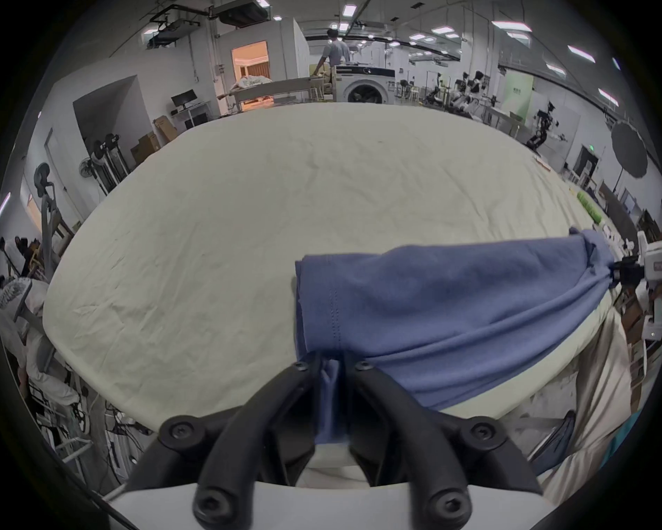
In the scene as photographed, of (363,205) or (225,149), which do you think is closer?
(363,205)

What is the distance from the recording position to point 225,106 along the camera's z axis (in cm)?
426.3

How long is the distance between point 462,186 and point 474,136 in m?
0.510

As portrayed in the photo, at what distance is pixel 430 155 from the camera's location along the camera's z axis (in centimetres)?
30.8

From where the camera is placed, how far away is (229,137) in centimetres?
43.4

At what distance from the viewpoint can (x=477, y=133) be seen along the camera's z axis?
0.524 meters

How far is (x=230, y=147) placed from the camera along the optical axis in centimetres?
36.5

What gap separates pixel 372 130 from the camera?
39.3 centimetres

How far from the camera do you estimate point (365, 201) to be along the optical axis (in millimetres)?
218

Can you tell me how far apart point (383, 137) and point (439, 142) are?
14.8cm

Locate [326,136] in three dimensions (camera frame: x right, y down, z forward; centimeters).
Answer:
(-1.0, -27.0, 36.0)

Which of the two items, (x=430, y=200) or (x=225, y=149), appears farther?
(x=225, y=149)

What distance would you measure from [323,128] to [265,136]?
140mm

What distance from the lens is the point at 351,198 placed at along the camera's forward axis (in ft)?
0.728

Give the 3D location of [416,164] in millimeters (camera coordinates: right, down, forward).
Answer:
(141, -166, 280)

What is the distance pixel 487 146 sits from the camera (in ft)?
1.354

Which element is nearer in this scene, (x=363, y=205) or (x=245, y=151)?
(x=363, y=205)

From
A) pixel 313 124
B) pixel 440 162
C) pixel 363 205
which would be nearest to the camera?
pixel 363 205

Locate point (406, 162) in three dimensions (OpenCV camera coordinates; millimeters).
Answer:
(124, -169, 282)

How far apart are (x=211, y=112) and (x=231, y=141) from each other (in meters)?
6.432

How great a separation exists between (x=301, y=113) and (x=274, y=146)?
0.372 meters

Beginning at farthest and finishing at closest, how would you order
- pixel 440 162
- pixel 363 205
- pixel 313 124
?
pixel 313 124 → pixel 440 162 → pixel 363 205

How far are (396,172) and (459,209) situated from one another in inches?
4.17
